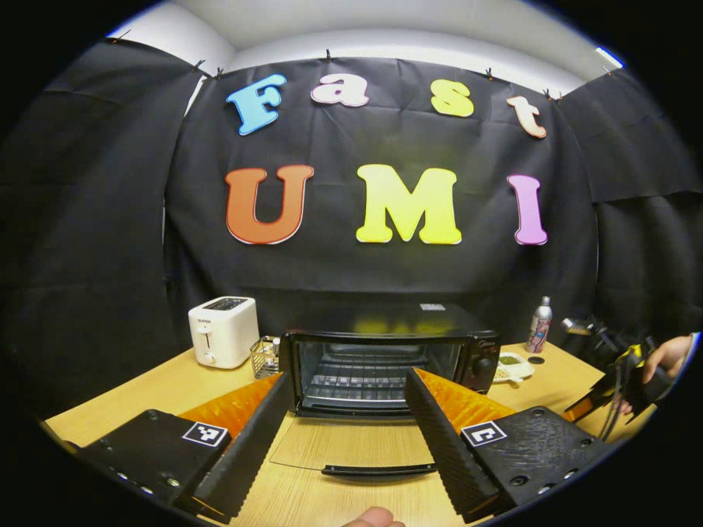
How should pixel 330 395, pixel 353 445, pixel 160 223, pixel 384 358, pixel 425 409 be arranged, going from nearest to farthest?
pixel 425 409 < pixel 353 445 < pixel 330 395 < pixel 384 358 < pixel 160 223

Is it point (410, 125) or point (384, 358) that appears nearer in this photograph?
point (384, 358)

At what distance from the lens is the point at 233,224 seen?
2.385ft

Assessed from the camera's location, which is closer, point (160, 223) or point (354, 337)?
point (354, 337)

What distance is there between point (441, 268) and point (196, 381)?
28.35 inches

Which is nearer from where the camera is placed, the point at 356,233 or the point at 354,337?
the point at 354,337

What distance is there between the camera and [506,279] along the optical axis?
2.244ft

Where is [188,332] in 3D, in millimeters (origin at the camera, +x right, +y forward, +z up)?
(-595, 733, -282)

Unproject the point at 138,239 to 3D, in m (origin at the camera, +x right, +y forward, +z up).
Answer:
(-0.669, 0.569, 0.092)

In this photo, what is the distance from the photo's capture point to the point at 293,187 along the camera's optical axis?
2.410ft

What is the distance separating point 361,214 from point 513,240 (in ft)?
1.639

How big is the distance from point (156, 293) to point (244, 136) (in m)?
0.699

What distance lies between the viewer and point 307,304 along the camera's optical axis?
2.334 ft

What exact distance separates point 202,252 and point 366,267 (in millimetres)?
532

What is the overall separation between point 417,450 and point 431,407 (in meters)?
0.282

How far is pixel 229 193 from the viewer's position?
2.408ft

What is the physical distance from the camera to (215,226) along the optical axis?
717mm

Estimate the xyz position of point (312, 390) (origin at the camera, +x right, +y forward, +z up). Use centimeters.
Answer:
(-6.6, 36.6, -24.2)

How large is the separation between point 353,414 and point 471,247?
2.006ft

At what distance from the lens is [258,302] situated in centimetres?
71.6

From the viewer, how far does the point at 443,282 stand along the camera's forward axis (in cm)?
69.6

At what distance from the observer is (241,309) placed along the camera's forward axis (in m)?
0.537

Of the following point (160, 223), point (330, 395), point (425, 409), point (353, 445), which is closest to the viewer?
point (425, 409)
